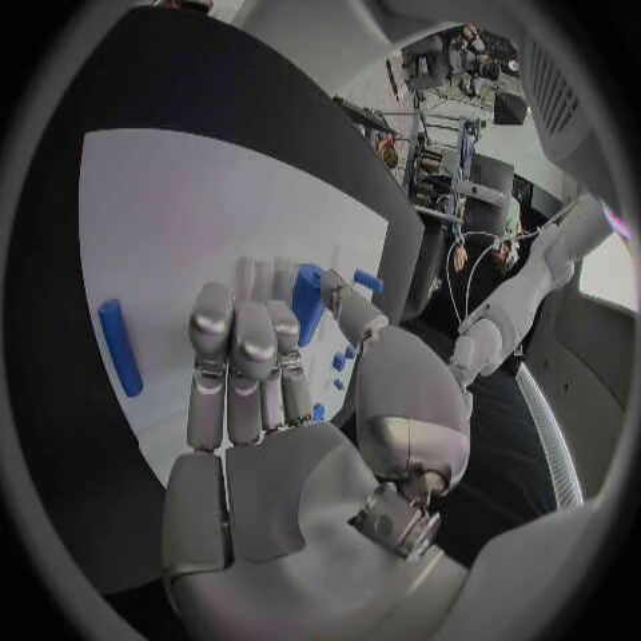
Query: how far is the blue cylinder at <310, 301> from the spot at pixel <366, 191> in real life
(in cm) Digits only.
Result: 16.9
Query: From the camera, how far is the blue cylinder at <310, 301>, in cm? Digits only.
Result: 15.6
Query: Which is closer to where the photo was taken from, the spot at pixel <299, 219> or the spot at pixel <325, 321>?
Result: spot at pixel <299, 219>
Query: the depth at the spot at pixel <366, 191>, in cm? Digits only.
Result: 22.5
Query: Which is more close to camera, the spot at pixel <322, 229> or the spot at pixel <419, 278>?
Result: spot at pixel <322, 229>
